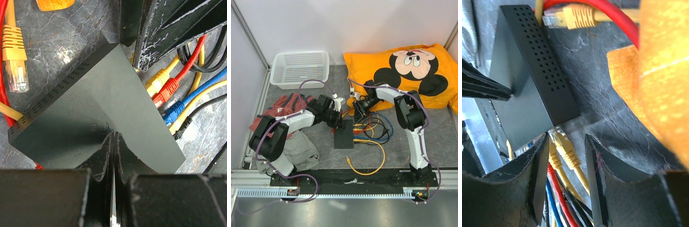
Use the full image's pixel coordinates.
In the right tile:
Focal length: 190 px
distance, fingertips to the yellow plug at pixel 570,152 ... 1 centimeter
